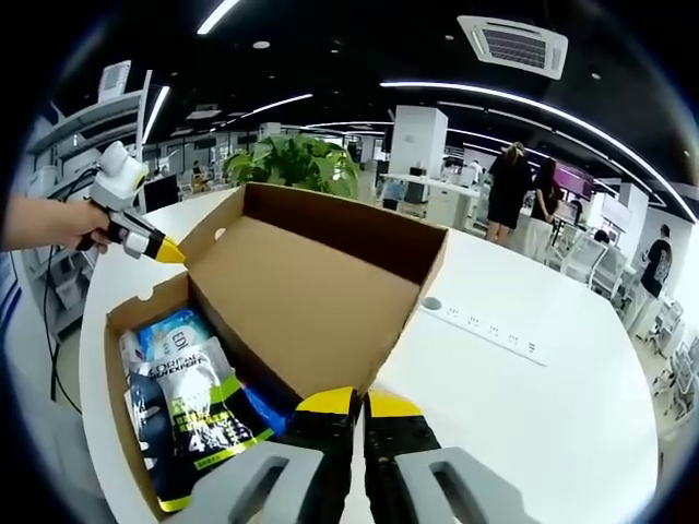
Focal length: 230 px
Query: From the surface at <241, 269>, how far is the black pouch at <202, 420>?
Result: 0.17 m.
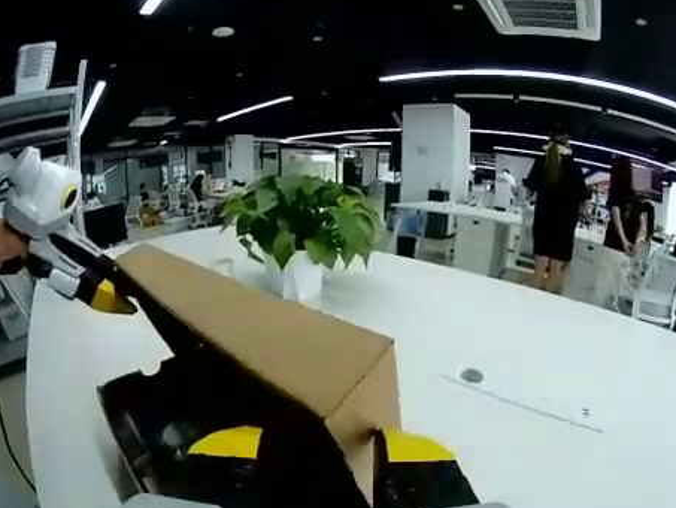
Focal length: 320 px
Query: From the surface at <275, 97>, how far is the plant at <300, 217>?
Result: 5.23 m.
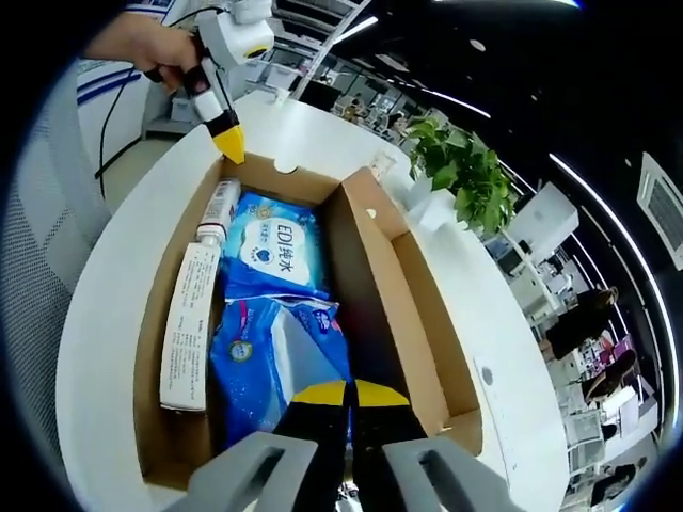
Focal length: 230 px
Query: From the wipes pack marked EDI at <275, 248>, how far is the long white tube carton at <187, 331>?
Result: 0.14 m.
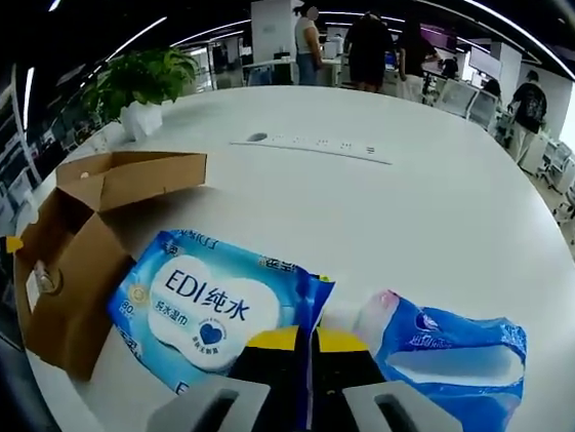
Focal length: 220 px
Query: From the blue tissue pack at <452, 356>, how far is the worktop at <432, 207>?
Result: 0.22 m.
